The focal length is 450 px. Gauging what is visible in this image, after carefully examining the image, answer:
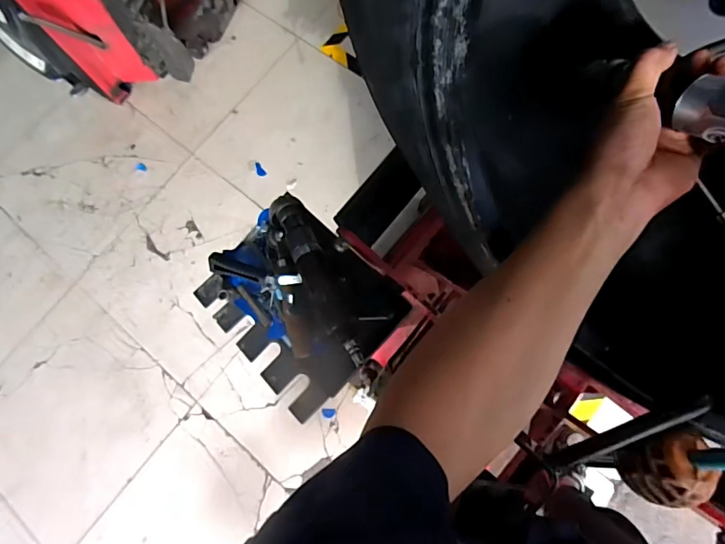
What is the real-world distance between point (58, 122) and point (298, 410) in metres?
1.623

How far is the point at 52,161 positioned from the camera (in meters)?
1.566

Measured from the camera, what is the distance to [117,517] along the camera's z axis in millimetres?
1355

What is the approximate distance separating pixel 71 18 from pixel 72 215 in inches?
25.97

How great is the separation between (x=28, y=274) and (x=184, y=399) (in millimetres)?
711

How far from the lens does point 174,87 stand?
1554mm

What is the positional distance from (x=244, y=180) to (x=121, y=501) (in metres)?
1.081

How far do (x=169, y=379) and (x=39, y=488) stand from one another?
506 millimetres

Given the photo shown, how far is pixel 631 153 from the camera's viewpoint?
1.040ft

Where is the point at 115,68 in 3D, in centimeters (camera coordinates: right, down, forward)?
(-87.6, -72.2, 148.2)

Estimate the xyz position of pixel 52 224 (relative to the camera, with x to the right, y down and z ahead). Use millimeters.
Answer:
(-1122, -170, 1525)

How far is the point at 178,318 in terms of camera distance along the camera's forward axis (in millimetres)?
1473

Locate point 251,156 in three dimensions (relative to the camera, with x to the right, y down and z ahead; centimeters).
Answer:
(-38.9, -40.3, 151.2)

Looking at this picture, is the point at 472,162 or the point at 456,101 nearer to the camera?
the point at 456,101

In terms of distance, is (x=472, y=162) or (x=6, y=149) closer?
(x=472, y=162)

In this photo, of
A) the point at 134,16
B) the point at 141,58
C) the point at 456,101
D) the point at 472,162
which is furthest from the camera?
the point at 141,58

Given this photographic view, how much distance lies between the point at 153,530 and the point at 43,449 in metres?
0.434

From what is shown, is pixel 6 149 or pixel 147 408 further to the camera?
pixel 6 149

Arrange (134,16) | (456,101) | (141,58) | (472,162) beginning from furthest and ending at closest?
(141,58)
(134,16)
(472,162)
(456,101)

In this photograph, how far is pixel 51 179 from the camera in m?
1.555

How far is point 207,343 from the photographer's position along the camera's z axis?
4.941ft

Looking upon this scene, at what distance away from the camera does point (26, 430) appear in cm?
138.1

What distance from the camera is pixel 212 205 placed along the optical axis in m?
1.549
